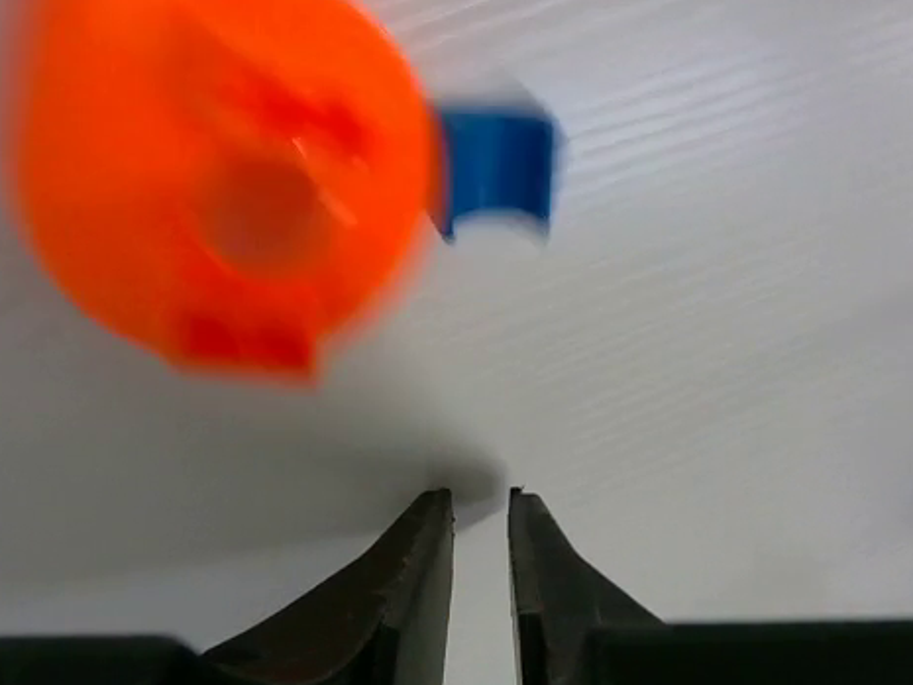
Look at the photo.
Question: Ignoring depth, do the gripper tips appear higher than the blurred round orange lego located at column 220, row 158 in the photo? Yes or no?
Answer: No.

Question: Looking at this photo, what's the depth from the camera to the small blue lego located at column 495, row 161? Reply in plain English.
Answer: I'd estimate 10.8 centimeters.

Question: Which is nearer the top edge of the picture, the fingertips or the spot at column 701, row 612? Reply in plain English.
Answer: The fingertips are closer to the top edge than the spot at column 701, row 612.

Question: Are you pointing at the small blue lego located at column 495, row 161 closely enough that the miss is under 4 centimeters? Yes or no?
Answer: No

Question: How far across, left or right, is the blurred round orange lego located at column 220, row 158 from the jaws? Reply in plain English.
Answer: Maybe 2.8 centimeters to the left.

